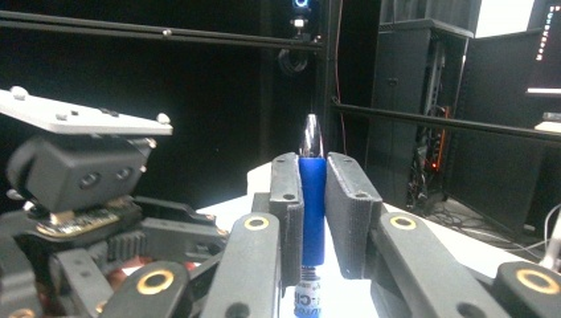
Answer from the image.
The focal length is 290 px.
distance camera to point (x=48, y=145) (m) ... 0.13
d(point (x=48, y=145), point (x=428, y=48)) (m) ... 1.56
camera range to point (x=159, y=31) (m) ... 0.91
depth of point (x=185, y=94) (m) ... 1.11
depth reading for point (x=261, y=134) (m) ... 1.38
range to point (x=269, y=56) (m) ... 1.30
